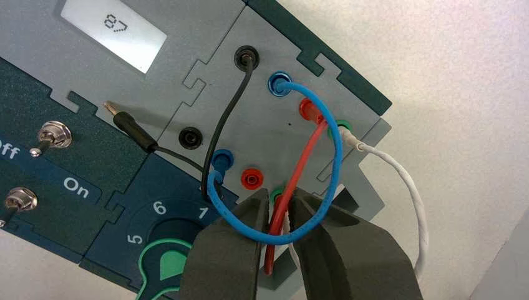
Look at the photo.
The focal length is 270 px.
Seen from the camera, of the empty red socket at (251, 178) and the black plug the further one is the empty red socket.
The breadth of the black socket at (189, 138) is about 0.6 inches.
